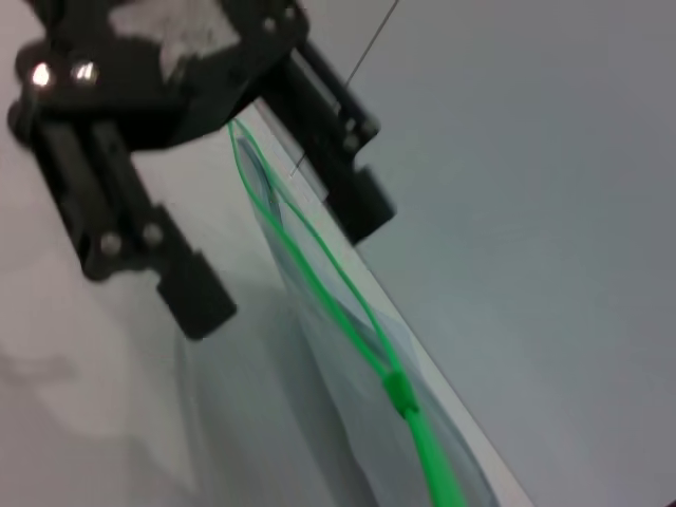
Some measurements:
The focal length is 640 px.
What's the distance from my viewpoint to the point at (x=274, y=147)?
622 mm
Between the point at (x=654, y=18) and the point at (x=440, y=339), how much farther out is the latter?
120 mm
Between the point at (x=207, y=195) and the point at (x=27, y=280), which is at greater depth?
The point at (x=207, y=195)
Q: distance between the point at (x=654, y=18) and the point at (x=207, y=195)?
307 mm
Which is the closer of the two, the point at (x=435, y=198) or the point at (x=595, y=182)?
The point at (x=595, y=182)
How far are the point at (x=274, y=147) and the point at (x=435, y=198) from each other?
202 mm
